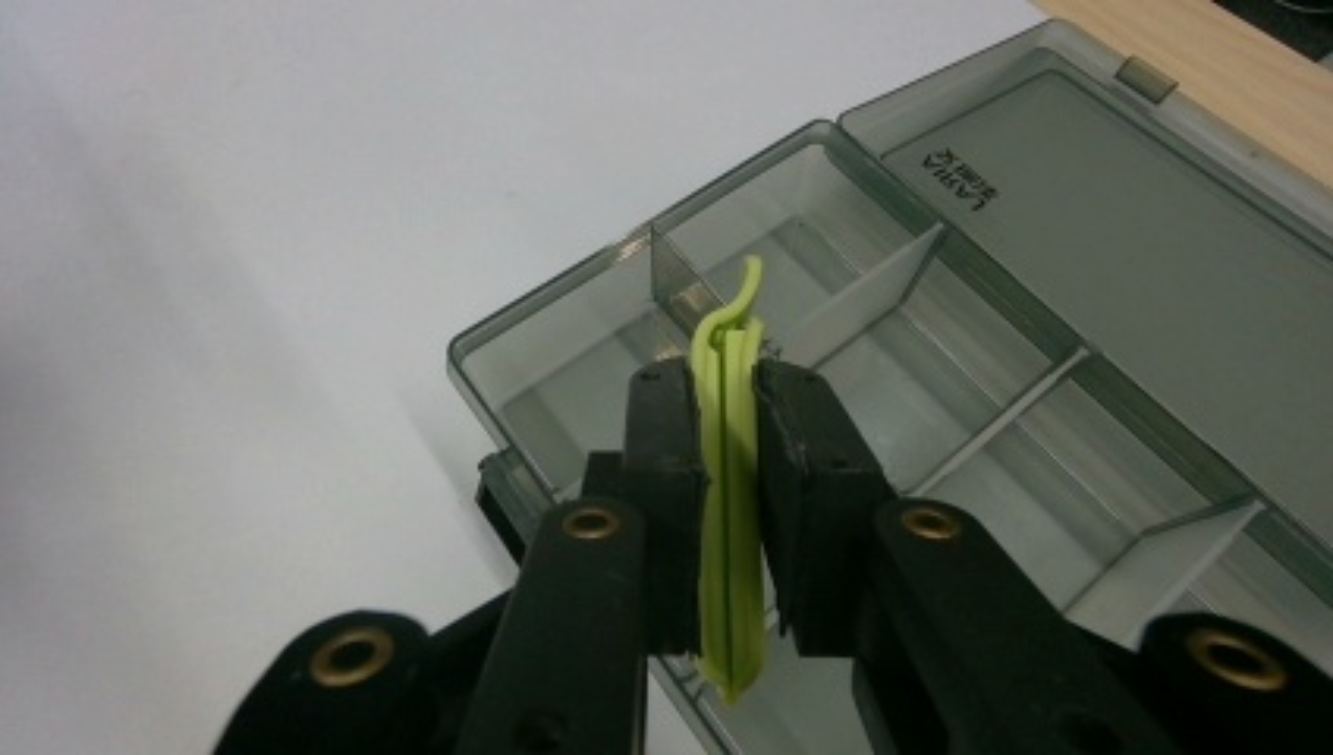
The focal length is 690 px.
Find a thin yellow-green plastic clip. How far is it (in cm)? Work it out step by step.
Pixel: (724, 350)
Edge pixels: (727, 306), (727, 699)
Size in the image = 699 - 306 = 393 px
True size ≈ 4.9 cm
Distance from the camera = focal length · true size / size in the image = 690 · 4.9 / 393 = 8.6 cm
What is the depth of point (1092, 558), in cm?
18.5
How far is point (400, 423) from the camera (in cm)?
20.4
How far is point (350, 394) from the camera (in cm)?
20.8
